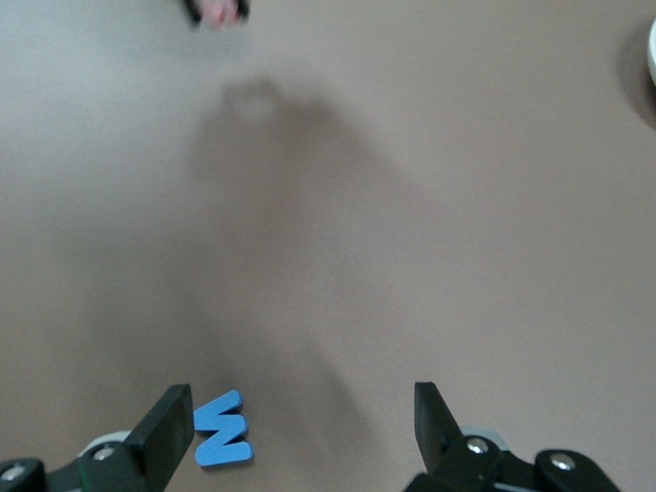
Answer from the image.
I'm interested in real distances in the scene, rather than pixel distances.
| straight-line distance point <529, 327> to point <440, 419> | 6.2 inches. |
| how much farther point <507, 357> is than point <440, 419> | 4.8 inches. |
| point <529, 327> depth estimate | 9.8 inches. |
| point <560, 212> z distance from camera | 11.2 inches. |
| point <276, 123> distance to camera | 13.6 inches. |
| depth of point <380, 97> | 13.8 inches. |
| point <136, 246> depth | 11.7 inches. |
